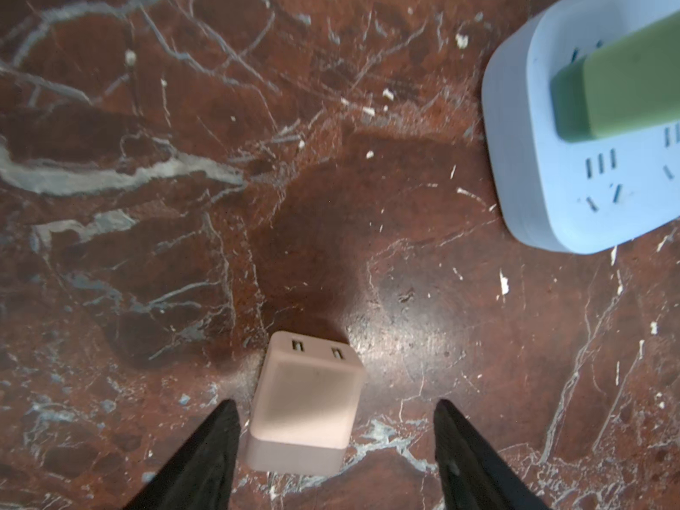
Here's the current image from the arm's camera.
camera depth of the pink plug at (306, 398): 0.11 m.
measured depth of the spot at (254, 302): 0.13 m.
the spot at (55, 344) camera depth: 0.12 m.
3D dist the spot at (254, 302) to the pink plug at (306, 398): 0.04 m.
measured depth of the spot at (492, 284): 0.15 m.
